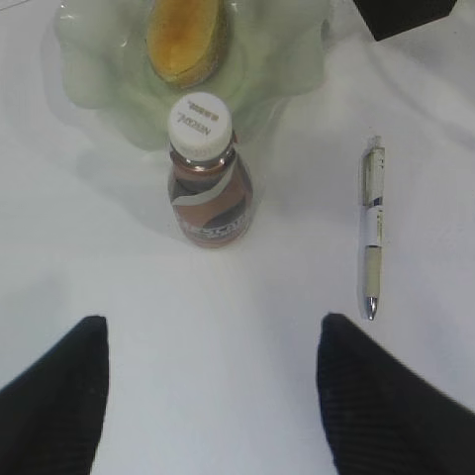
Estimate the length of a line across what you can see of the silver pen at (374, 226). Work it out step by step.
True span ≈ 13.7 cm
Opposite edges: (374, 147), (374, 319)
Span in the image = 319 - 147 = 172 px
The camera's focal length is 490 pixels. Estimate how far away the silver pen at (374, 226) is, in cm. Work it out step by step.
Depth = focal length · true span / span in the image = 490 · 13.7 / 172 = 39.0 cm
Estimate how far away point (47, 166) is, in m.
0.418
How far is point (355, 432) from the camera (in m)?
0.095
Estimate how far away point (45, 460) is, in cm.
7.8
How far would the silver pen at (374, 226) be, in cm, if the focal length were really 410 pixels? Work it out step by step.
Depth = focal length · true span / span in the image = 410 · 13.7 / 172 = 32.7 cm
